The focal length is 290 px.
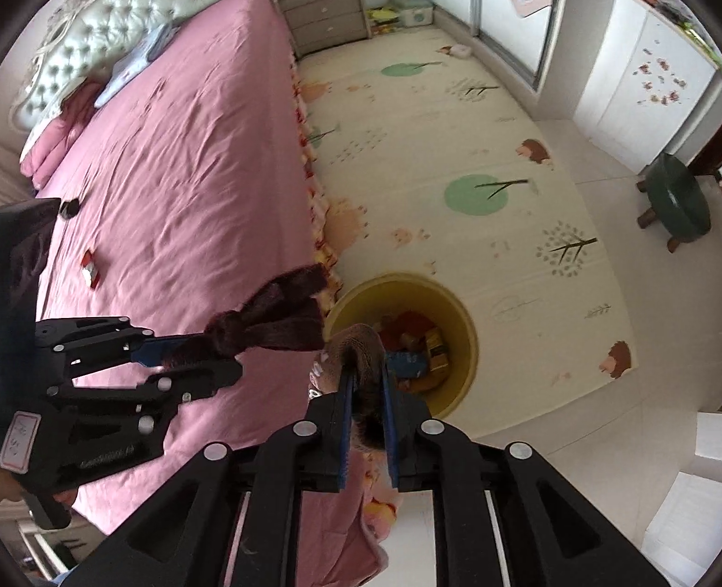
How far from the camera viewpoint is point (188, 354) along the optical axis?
0.148m

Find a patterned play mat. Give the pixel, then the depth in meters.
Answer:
(437, 148), 0.872 meters

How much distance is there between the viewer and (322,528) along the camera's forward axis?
256mm

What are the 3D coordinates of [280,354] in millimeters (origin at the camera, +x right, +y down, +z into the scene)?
(-92, 69, 319)

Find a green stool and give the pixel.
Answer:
[677, 200]

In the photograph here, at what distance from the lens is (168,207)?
1.164 feet

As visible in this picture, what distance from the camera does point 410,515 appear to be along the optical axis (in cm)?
64.2

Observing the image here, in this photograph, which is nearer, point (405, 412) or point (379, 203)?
point (405, 412)

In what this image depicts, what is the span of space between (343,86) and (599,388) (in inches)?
58.52

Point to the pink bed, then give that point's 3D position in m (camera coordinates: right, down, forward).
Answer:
(177, 171), at (-0.300, -0.201, 0.375)

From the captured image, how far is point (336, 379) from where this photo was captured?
0.381 ft

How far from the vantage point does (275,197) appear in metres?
0.411

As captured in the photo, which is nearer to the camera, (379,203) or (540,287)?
(540,287)

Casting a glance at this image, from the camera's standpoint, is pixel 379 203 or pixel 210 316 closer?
pixel 210 316

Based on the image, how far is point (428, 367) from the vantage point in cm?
64.9

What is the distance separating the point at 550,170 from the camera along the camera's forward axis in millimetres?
781

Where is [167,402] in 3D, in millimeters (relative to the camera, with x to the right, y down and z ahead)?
(-83, 46, 97)

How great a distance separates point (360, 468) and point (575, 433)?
67.5 centimetres

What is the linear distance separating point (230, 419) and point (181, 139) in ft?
1.553

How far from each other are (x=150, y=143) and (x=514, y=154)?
3.481 ft

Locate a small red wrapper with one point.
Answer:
(89, 268)
